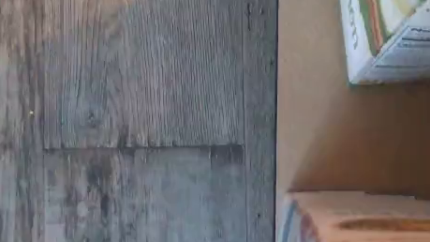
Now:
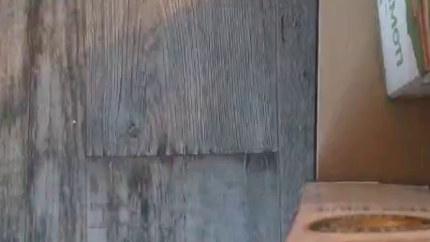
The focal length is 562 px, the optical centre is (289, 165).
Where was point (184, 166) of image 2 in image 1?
[145, 159]
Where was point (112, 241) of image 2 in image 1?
[71, 237]
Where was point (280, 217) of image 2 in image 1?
[246, 212]
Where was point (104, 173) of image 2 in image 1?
[62, 166]
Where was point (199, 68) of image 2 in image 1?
[161, 57]
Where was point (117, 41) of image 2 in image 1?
[76, 29]
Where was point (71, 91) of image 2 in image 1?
[28, 81]
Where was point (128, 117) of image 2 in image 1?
[88, 108]
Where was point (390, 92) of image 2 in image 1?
[351, 78]
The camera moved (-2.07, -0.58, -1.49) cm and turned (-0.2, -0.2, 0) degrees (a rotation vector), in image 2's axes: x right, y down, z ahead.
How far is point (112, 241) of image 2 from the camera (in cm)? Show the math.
Same point in image 1: (71, 237)
Lens distortion: small
With the camera's turn undone = (71, 237) rotated by (0.2, 0.2, 0) degrees = (73, 235)
Shift in x = 73 - 112 = -39 px
Pixels from centre = 73 - 289 = -216 px
Depth = (focal length * move right - pixels from centre * move ahead) / shift = (562 * (-2.07) - (-216) * (-1.49)) / (-39) = (-1163.34 - 321.84) / (-39) = -1485.18 / (-39) = 38.1 cm
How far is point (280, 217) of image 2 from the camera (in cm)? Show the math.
Same point in image 1: (246, 212)
Lens distortion: small
With the camera's turn undone = (246, 212) rotated by (0.2, 0.2, 0) degrees = (248, 210)
Shift in x = 248 - 280 = -32 px
Pixels from centre = 248 - 289 = -41 px
Depth = (focal length * move right - pixels from centre * move ahead) / shift = (562 * (-2.07) - (-41) * (-1.49)) / (-32) = (-1163.34 - 61.09) / (-32) = -1224.43 / (-32) = 38.3 cm
